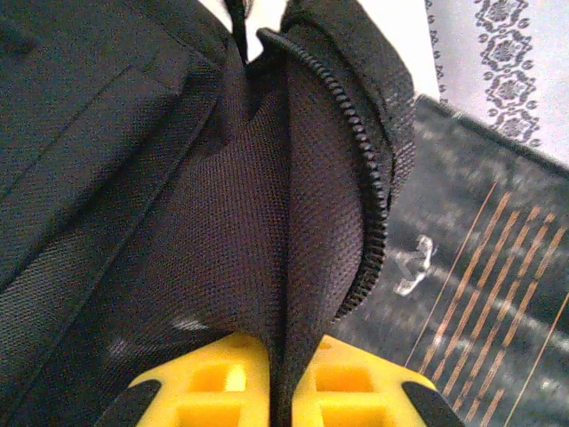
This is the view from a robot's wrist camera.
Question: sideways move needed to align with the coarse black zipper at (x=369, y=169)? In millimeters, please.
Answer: right: 17 millimeters

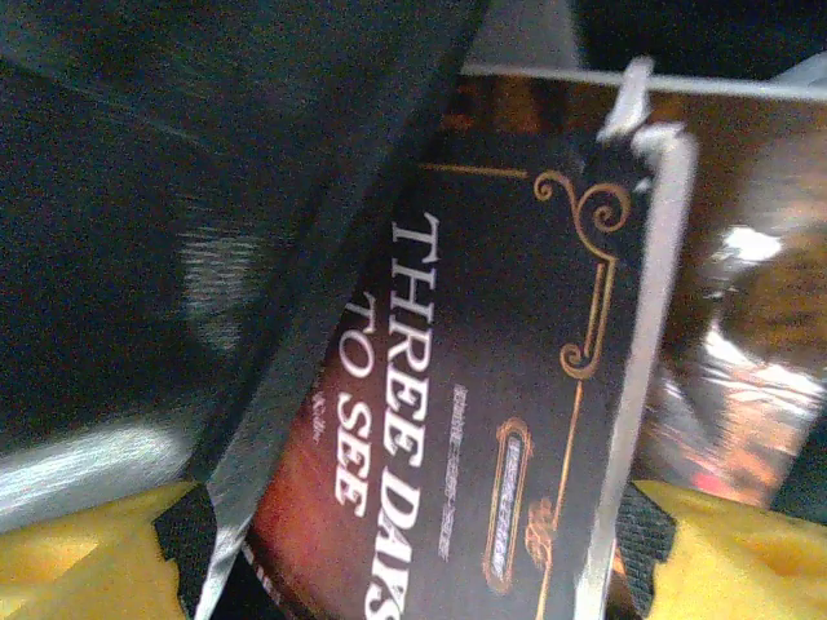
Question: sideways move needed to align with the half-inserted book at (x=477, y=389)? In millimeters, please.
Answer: right: 14 millimeters

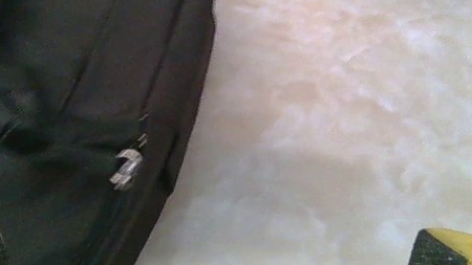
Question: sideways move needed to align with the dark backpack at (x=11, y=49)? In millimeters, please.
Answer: left: 97 millimeters

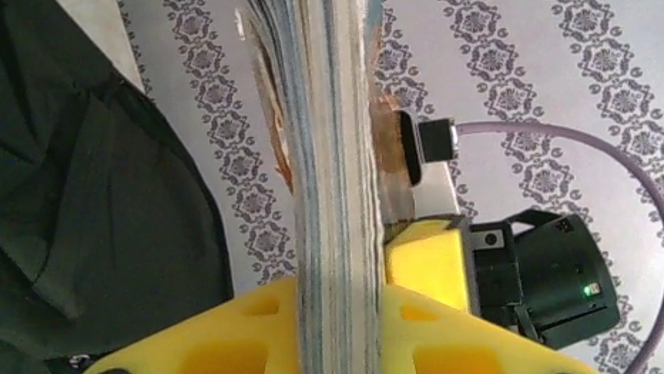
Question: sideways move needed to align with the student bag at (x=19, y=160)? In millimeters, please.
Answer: left: 214 millimeters

